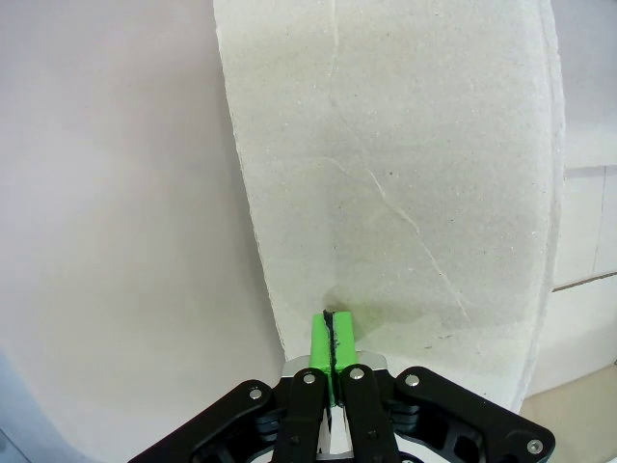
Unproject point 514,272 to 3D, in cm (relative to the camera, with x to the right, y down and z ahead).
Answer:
(8.7, 1.6, 12.7)

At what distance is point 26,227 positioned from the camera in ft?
0.71

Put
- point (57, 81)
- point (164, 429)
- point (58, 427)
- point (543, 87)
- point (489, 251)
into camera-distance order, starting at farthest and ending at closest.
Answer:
point (58, 427) > point (164, 429) > point (57, 81) > point (489, 251) > point (543, 87)

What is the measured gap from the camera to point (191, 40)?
166 millimetres

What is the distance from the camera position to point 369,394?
0.09m

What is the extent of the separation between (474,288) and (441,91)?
3.20 inches

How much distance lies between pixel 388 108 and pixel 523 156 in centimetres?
5.4

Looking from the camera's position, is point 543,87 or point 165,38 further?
point 165,38

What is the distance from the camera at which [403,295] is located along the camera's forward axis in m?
0.14

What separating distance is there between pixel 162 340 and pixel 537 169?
26.2 centimetres

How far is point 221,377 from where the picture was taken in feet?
0.83

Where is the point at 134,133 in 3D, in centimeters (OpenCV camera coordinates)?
(-10.3, -6.1, 18.7)

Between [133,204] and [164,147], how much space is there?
0.04 metres

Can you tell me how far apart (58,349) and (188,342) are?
155 mm

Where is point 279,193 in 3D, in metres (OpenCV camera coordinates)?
(-0.011, -0.017, 0.143)

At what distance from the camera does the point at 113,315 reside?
0.785 feet

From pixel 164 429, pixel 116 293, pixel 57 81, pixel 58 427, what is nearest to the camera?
pixel 57 81

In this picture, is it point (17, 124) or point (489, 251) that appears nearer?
point (489, 251)

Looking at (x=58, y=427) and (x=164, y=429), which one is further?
(x=58, y=427)

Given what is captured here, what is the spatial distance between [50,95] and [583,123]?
35.3cm

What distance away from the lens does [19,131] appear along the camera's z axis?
0.19 m

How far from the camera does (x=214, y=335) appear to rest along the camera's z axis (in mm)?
238

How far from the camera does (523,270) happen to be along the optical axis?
126 millimetres
